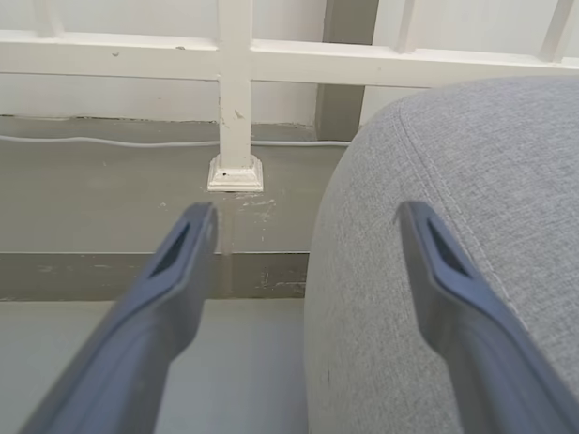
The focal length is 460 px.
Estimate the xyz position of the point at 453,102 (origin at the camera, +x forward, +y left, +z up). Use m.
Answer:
(0.246, -0.089, 0.062)

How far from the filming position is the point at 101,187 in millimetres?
595

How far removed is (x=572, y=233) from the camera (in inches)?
6.19

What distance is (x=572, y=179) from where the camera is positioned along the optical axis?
176mm

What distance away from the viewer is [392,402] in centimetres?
17.1

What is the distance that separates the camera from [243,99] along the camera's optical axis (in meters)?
0.545

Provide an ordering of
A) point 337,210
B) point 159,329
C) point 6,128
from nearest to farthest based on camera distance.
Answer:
point 159,329
point 337,210
point 6,128

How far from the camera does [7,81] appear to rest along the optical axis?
757 mm

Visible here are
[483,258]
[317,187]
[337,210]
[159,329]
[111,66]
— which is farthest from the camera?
[317,187]

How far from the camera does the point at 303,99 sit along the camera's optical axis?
82.4 centimetres

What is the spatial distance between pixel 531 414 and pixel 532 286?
0.319 feet

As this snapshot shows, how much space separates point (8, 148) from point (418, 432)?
2.279ft

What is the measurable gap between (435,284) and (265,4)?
743mm

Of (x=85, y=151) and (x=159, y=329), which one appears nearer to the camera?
(x=159, y=329)

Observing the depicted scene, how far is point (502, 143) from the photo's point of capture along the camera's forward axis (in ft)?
0.669

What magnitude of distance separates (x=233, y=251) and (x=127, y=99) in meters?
0.428

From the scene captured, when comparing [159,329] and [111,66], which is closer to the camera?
[159,329]

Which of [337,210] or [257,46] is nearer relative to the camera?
[337,210]

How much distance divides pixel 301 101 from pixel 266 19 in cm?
15.8

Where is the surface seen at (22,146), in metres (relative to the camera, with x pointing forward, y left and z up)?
(0.663, 0.392, 0.103)

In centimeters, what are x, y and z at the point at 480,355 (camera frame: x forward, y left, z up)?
(7.3, -3.0, -2.1)

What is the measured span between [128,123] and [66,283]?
0.327 metres

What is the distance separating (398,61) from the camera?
1.734 feet
